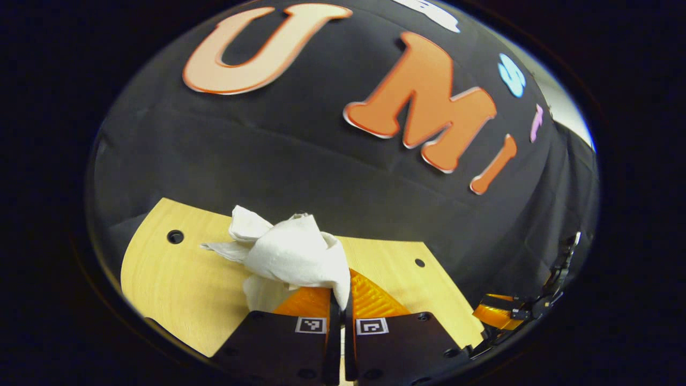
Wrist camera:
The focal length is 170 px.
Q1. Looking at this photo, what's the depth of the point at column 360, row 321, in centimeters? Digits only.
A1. 6.3

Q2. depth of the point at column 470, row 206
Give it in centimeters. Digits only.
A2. 63.0

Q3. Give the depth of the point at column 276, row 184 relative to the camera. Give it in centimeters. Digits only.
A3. 41.8

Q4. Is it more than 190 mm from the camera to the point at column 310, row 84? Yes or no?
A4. yes

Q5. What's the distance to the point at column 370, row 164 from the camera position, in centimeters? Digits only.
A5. 41.0

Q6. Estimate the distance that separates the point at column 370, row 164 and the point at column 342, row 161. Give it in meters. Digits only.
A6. 0.071

